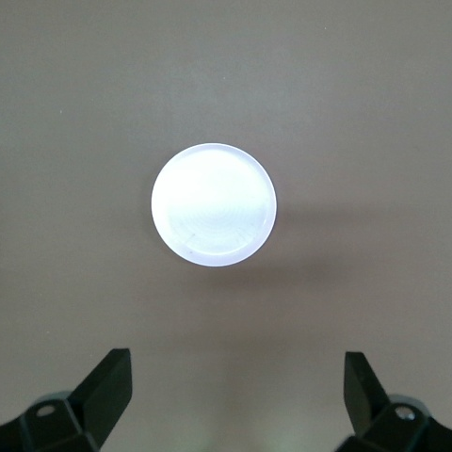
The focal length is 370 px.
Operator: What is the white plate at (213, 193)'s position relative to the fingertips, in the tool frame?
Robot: Left by 6.3 centimeters, up by 6.6 centimeters, forward by 39.7 centimeters
